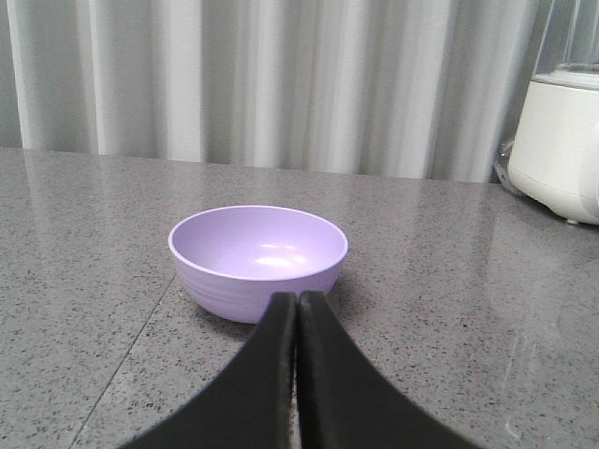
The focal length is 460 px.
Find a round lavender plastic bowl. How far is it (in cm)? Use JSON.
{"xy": [238, 254], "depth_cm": 40.2}
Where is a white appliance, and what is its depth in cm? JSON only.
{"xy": [554, 158], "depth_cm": 58.7}
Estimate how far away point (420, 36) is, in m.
0.71
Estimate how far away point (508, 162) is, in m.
0.70
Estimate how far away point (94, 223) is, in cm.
50.6
